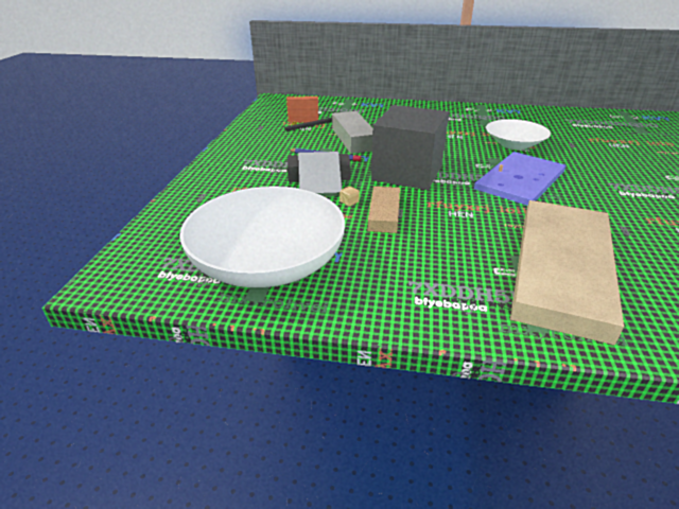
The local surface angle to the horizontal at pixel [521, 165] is 0 deg.
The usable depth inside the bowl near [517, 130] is 0.024 m.
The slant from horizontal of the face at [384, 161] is 90 deg.
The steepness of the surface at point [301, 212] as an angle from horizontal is 48 deg.
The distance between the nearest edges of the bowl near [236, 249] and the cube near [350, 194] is 0.077 m.
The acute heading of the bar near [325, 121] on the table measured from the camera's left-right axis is 31 deg.
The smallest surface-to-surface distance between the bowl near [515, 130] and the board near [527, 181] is 0.016 m.
